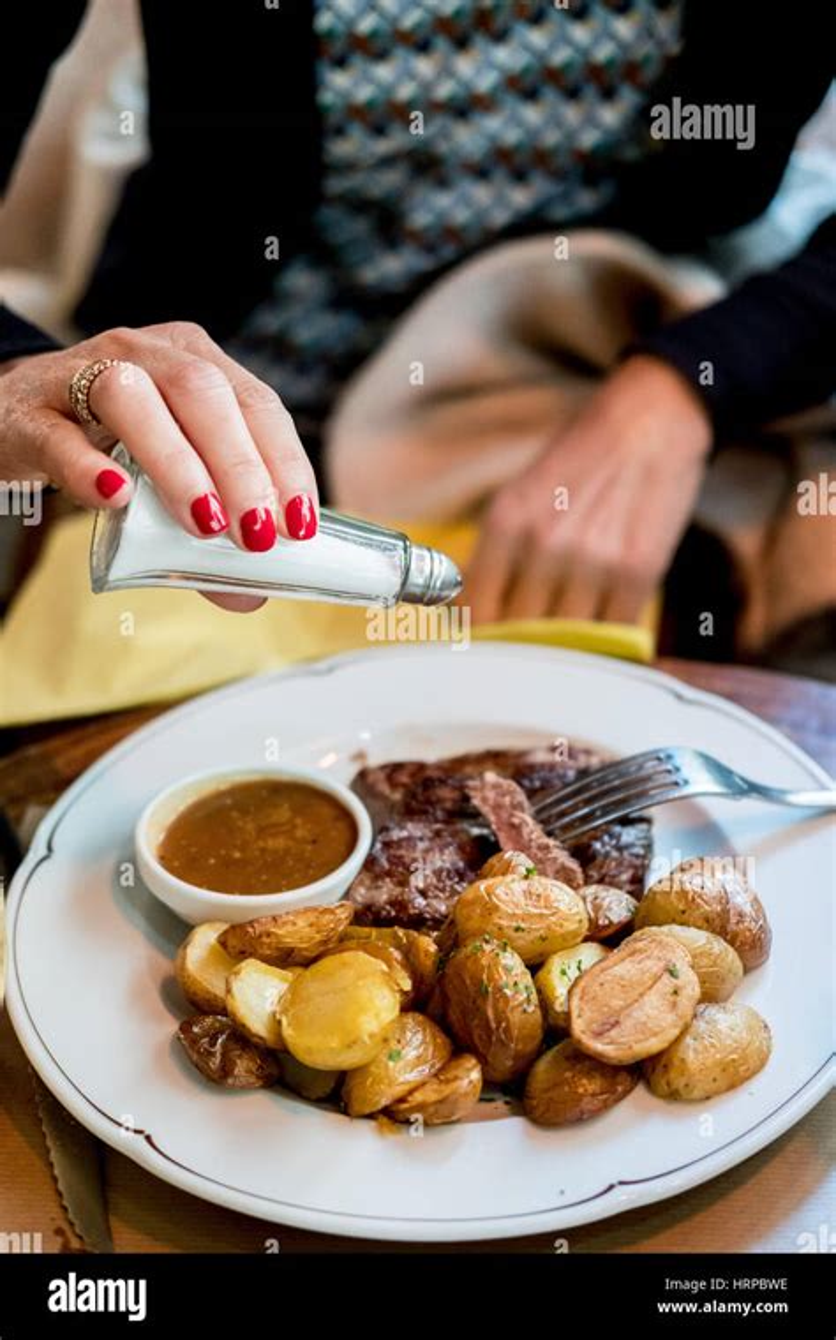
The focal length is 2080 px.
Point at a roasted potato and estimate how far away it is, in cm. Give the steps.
Position in the image: (492, 1007)
Edges: (471, 940), (514, 1076)
Size in the image = sqrt((514 - 471)^2 + (1076 - 940)^2) = 143 px
True size ≈ 4.3 cm
Depth = focal length * true size / size in the image = 2080 * 4.3 / 143 = 62.5 cm
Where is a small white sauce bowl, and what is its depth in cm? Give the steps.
Position in the image: (240, 903)
Edges: (136, 856), (371, 841)
Size in the image = sqrt((371 - 136)^2 + (856 - 841)^2) = 235 px
True size ≈ 7.8 cm
Depth = focal length * true size / size in the image = 2080 * 7.8 / 235 = 69.0 cm
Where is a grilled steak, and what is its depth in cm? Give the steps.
Position in the image: (459, 833)
Edges: (371, 850), (649, 822)
Size in the image = sqrt((649 - 371)^2 + (850 - 822)^2) = 279 px
True size ≈ 9.8 cm
Depth = focal length * true size / size in the image = 2080 * 9.8 / 279 = 73.1 cm
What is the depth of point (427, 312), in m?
1.014
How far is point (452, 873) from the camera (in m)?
0.706
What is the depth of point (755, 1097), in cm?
62.2
